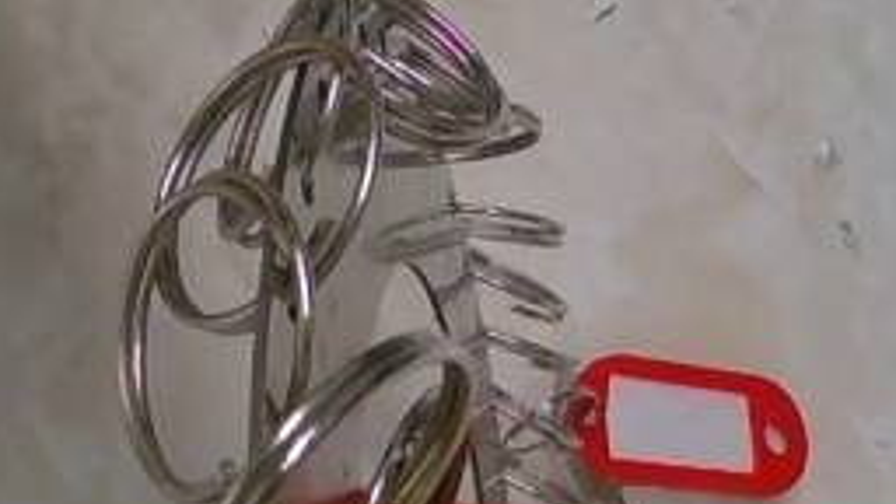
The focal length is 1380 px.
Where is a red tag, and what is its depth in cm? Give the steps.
Pixel: (670, 425)
Endpoints: (581, 414), (807, 439)
Apparent size = sqrt((807 - 581)^2 + (439 - 414)^2) = 227 px
Actual size: about 4.0 cm
Distance from the camera = focal length * actual size / apparent size = 1380 * 4.0 / 227 = 24.3 cm
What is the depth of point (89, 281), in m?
0.34
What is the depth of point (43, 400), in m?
0.34
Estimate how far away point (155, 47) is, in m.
0.34
